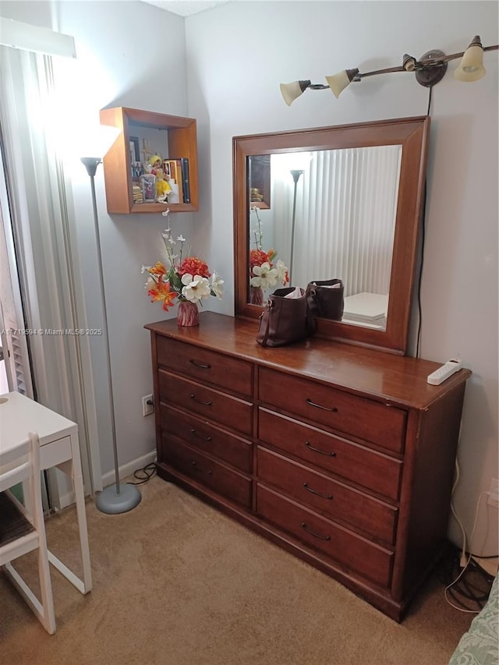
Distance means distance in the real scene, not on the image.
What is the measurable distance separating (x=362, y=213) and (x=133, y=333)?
1373mm

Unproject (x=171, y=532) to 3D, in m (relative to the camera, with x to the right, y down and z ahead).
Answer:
(-0.37, 0.96, 2.27)

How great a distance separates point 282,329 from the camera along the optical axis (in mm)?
2107

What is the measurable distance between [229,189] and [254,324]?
75 centimetres

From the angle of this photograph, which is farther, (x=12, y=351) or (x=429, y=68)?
(x=12, y=351)

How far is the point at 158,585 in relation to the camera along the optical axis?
1.97 metres

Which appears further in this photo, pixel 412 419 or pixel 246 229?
pixel 246 229

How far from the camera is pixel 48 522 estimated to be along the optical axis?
234 centimetres

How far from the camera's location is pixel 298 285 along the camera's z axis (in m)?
2.34

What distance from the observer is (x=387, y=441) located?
1.69 m

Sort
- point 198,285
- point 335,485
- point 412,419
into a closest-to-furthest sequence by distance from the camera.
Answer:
point 412,419 < point 335,485 < point 198,285

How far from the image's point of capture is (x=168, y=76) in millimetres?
2521

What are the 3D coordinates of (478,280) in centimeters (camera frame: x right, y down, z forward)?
(88, -20, 183)

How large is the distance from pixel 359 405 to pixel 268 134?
53.2 inches

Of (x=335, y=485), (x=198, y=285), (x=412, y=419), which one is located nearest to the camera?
(x=412, y=419)

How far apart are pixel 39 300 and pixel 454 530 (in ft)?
6.99

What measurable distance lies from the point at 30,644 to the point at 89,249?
5.43 ft

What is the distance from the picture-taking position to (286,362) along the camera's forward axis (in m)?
1.97

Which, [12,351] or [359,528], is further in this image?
[12,351]

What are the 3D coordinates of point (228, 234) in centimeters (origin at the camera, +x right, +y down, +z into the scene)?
(-12, -54, 262)

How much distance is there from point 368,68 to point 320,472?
1662 millimetres

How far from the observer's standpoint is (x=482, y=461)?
196 cm

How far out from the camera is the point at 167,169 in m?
2.50
